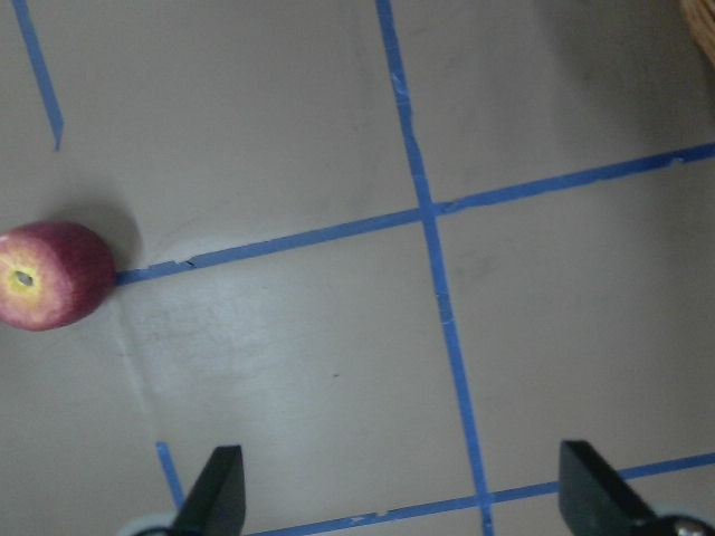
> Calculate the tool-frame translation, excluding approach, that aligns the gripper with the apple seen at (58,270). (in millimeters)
Left: 204 millimeters; up: 39 millimeters
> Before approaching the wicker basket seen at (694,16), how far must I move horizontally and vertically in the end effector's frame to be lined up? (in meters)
Right: 0.171 meters; up: 0.184 meters
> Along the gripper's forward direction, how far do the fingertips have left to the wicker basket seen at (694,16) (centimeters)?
14.5 centimeters
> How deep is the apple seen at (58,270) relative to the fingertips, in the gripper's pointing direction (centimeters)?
17.1 centimeters
